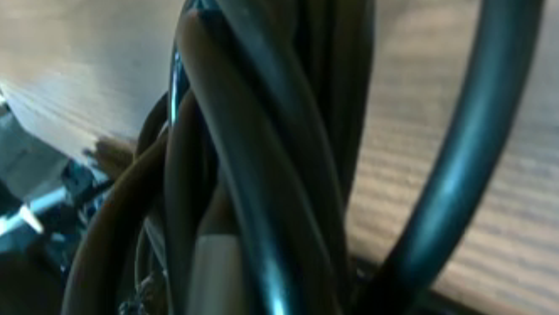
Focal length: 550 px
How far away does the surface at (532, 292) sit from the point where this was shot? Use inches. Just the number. 7.0
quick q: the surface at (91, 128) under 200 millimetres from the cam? no
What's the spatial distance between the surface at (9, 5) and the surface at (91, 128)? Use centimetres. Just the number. 13.3
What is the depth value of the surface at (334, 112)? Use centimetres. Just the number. 8.8
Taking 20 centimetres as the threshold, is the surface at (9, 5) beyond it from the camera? yes
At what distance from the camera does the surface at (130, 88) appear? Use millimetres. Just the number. 345
